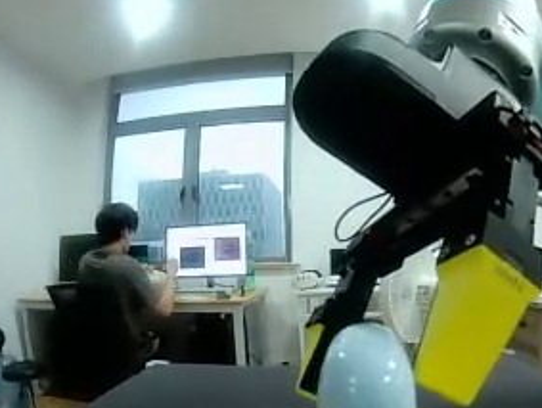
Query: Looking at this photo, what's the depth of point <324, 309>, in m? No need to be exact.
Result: Roughly 0.20 m.
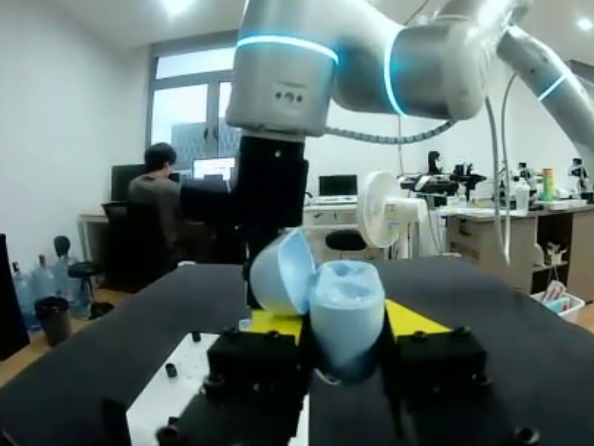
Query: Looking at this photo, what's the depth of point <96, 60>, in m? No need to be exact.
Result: Roughly 2.22 m.
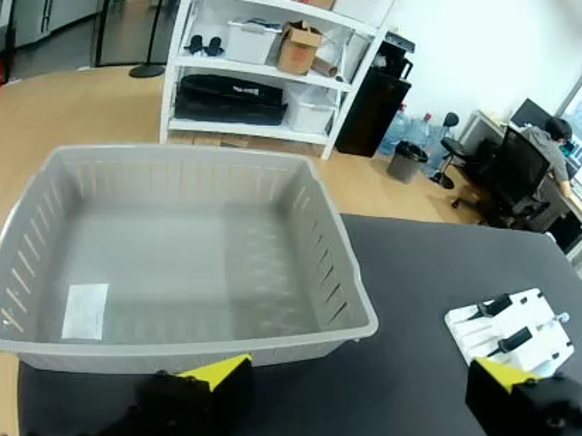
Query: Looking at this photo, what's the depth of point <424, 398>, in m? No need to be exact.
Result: Roughly 0.24 m.
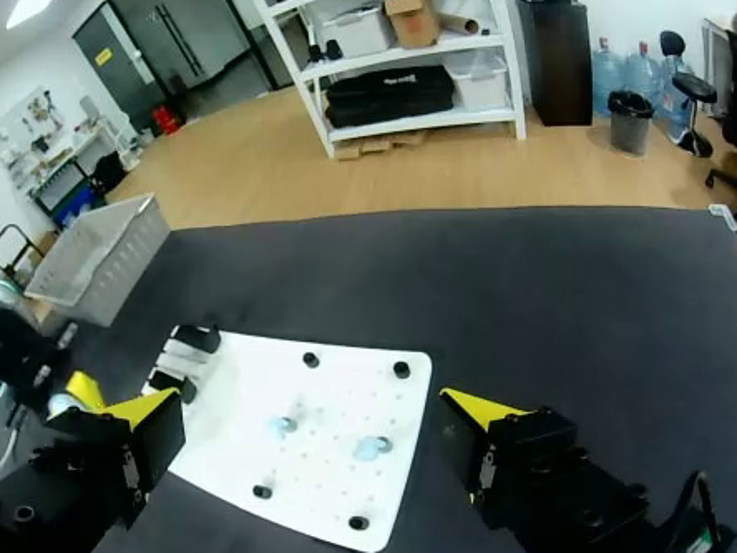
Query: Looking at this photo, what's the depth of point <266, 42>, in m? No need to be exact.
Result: Roughly 2.98 m.
